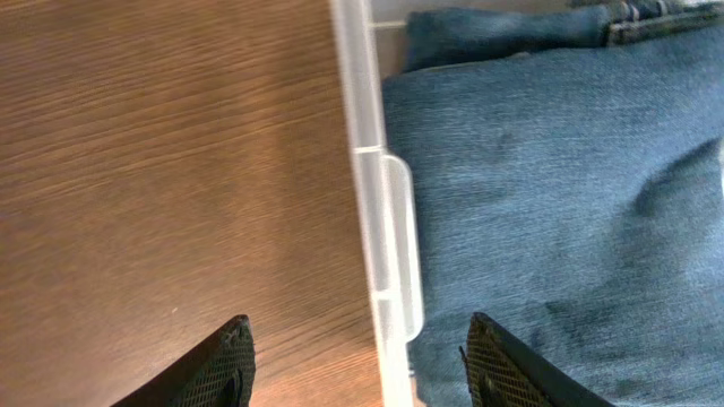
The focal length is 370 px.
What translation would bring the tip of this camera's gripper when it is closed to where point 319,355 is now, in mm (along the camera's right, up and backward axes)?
(-33, -80, -180)

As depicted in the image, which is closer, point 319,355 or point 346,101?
point 346,101

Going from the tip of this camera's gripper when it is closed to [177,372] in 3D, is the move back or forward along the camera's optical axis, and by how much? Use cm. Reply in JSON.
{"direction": "back", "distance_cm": 3.1}

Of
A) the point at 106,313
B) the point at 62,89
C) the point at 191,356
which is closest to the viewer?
the point at 191,356

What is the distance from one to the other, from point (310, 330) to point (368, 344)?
0.046 meters

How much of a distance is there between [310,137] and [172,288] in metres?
0.140

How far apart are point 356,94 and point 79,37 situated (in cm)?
16.7

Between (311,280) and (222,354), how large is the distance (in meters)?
0.191

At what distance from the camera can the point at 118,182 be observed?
23.2 cm

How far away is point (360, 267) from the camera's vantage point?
0.268 m

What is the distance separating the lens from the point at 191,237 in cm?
24.5

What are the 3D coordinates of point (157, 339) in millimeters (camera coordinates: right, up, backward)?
(-144, -94, -253)

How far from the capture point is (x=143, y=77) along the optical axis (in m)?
0.223

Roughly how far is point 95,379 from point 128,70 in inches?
8.24

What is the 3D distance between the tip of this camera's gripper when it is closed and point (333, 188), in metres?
0.167

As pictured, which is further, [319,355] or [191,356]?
[319,355]

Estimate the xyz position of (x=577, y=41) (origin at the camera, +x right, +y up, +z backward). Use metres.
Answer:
(0.112, 0.086, -0.191)

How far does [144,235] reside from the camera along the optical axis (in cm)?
24.0

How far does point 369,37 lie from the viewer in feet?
0.785

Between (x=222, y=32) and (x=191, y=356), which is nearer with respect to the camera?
(x=191, y=356)

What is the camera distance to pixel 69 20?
0.212 meters

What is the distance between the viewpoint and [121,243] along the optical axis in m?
0.238

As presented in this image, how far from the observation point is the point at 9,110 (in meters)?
0.215

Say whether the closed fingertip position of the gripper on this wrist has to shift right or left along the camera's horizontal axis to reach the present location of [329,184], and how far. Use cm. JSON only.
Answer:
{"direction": "left", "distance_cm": 2.3}

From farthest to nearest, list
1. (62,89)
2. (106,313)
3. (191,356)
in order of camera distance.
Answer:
(106,313)
(62,89)
(191,356)

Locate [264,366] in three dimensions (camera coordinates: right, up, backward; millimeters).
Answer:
(-74, -120, -270)

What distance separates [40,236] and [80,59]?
11.4cm
